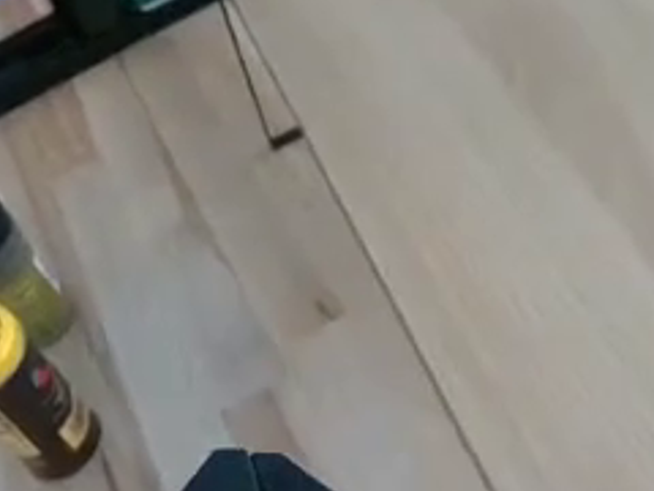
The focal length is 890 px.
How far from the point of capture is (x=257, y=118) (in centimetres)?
62.9

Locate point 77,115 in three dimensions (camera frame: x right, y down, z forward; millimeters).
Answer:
(-195, -101, 680)

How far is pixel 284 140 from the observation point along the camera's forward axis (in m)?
0.61

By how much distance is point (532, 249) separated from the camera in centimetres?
31.7

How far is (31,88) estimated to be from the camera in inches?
27.87

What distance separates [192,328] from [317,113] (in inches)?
7.12

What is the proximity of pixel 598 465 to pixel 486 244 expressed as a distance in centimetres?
9.0

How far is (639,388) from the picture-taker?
10.81 inches

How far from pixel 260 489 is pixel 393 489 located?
350 mm

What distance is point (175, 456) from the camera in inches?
18.15

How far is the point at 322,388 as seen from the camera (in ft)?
1.55

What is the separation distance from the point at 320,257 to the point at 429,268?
215mm

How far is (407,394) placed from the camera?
1.507 ft

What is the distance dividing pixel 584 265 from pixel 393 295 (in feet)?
0.20

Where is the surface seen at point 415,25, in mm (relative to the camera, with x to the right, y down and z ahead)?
(36, -95, 413)

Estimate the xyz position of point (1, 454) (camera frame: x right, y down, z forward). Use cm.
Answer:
(-19.0, 12.1, 48.5)

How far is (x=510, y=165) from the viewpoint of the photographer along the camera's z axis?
34.5 centimetres

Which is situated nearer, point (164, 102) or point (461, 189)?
point (461, 189)

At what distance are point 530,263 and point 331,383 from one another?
18.5cm

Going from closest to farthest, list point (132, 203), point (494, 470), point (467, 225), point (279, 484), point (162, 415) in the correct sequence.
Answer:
point (279, 484) → point (494, 470) → point (467, 225) → point (162, 415) → point (132, 203)

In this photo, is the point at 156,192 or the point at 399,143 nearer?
the point at 399,143

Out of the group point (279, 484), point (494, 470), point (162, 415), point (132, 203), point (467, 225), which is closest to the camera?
point (279, 484)

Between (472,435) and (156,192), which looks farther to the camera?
(156,192)
